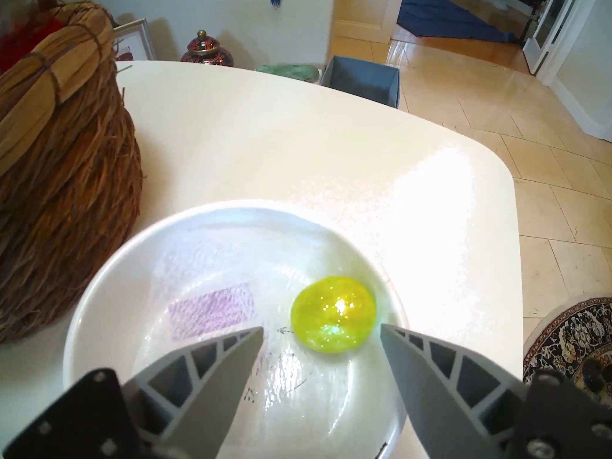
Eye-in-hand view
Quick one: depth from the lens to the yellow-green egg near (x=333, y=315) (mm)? 121
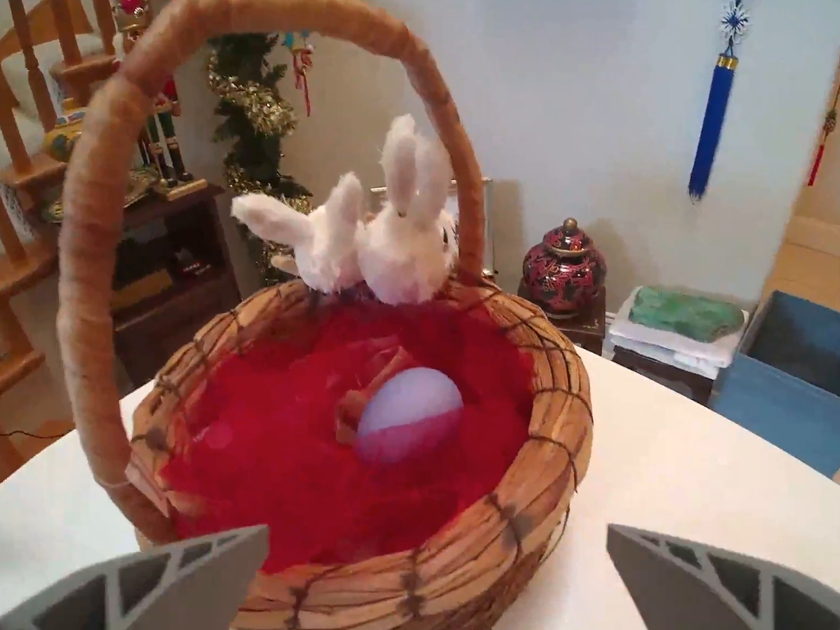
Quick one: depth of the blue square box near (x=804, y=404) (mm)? 1111
